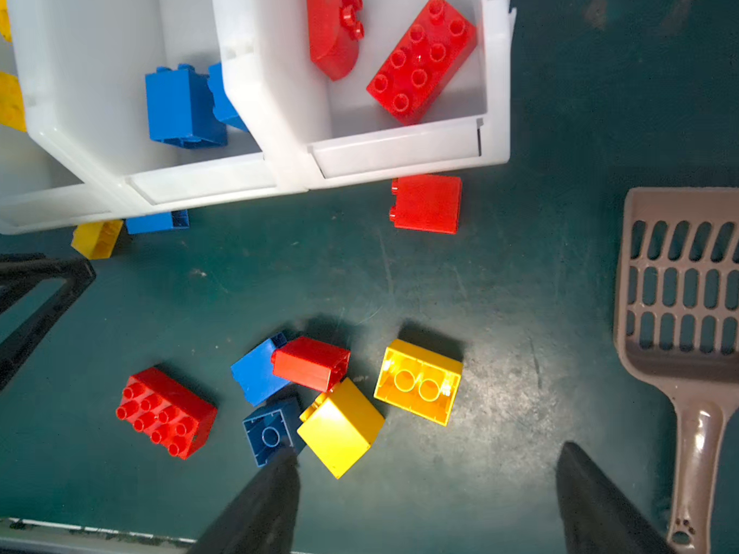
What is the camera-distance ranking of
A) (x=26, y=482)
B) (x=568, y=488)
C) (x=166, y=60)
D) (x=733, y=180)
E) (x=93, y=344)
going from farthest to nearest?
(x=26, y=482) → (x=93, y=344) → (x=166, y=60) → (x=733, y=180) → (x=568, y=488)

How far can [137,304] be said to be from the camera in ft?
1.034

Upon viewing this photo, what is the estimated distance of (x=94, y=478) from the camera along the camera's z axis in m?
0.349

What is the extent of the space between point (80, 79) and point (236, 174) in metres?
0.096

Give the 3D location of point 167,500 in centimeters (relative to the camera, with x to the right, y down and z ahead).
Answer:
(-15.8, 16.6, 32.7)

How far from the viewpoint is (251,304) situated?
283mm

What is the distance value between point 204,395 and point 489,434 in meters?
0.215

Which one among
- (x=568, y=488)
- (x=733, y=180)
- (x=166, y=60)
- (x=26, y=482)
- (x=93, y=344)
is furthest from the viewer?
(x=26, y=482)

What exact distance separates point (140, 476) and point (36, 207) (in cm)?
20.6

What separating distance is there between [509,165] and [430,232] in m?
0.062

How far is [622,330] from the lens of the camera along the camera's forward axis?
183 millimetres

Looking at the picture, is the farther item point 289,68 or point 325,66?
point 325,66

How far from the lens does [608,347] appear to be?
0.207m

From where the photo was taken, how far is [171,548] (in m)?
0.330

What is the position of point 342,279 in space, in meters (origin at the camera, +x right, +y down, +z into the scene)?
(-0.017, 0.001, 0.258)

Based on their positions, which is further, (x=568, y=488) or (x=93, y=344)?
(x=93, y=344)

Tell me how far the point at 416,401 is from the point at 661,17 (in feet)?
0.825

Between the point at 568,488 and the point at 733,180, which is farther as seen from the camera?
the point at 733,180

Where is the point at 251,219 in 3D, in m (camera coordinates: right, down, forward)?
(-0.082, -0.040, 0.275)

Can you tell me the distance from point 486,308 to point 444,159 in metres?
0.093

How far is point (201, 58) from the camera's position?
0.882 feet

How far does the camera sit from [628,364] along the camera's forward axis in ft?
0.607

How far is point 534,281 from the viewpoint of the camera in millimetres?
217
